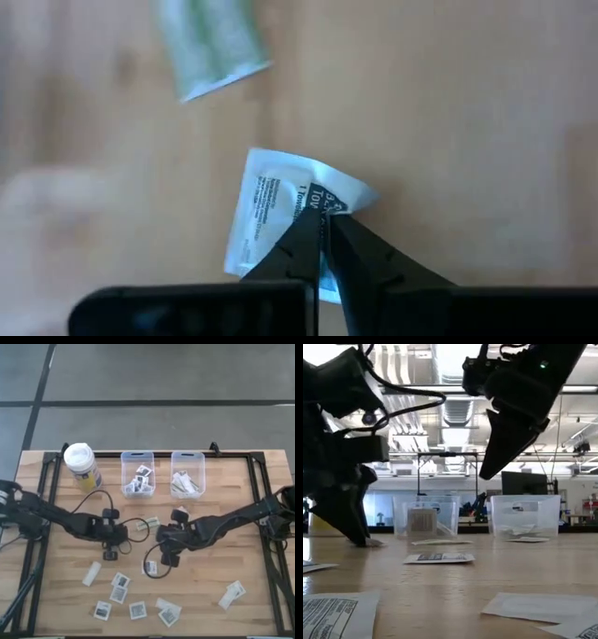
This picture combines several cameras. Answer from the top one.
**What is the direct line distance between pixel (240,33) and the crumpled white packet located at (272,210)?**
Close to 0.074 meters.

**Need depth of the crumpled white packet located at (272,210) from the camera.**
The crumpled white packet located at (272,210) sits about 0.114 meters away.

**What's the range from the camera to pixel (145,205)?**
0.127 meters, roughly.

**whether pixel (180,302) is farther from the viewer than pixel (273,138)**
No

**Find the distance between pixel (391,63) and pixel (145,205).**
About 0.115 meters, straight-line.

